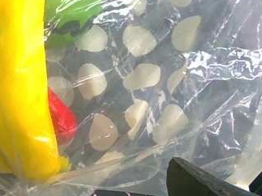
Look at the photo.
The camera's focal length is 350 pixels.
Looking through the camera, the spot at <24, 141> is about 18 cm away.
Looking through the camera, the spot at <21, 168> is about 19 cm away.
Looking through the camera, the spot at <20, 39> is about 17 cm away.
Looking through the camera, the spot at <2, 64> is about 17 cm away.
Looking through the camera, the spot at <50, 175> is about 19 cm away.
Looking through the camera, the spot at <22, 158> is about 18 cm away.
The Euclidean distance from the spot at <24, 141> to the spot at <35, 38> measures 5 cm.
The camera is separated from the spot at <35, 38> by 17 cm.
